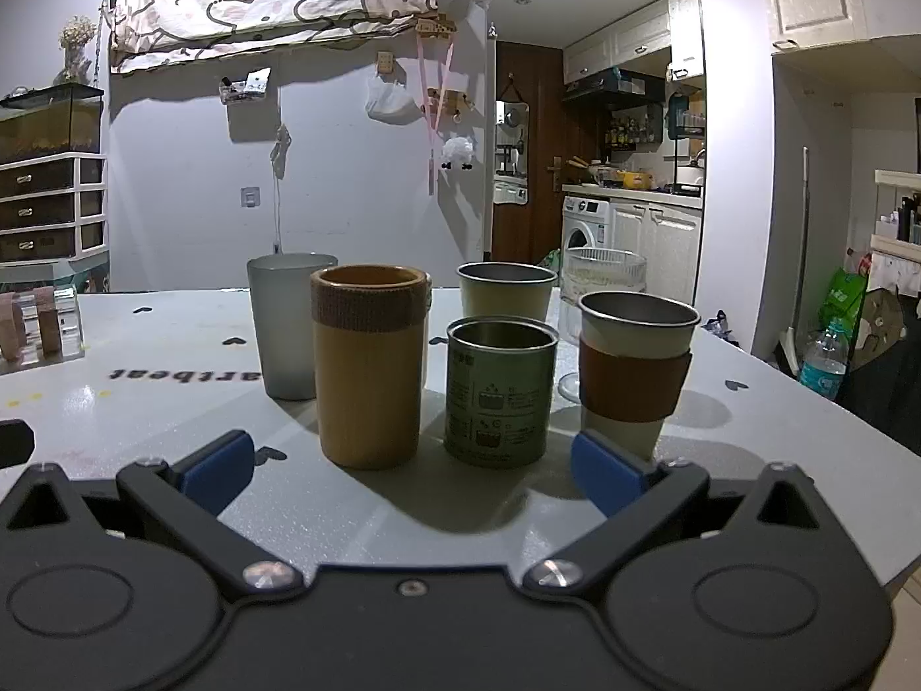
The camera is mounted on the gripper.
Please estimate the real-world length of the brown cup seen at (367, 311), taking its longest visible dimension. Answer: I'd say 13.1 centimetres.
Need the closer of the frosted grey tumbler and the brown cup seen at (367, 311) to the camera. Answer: the brown cup
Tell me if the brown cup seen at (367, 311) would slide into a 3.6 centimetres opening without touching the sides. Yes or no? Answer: no
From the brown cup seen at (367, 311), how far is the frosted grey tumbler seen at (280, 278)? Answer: ~12.3 centimetres
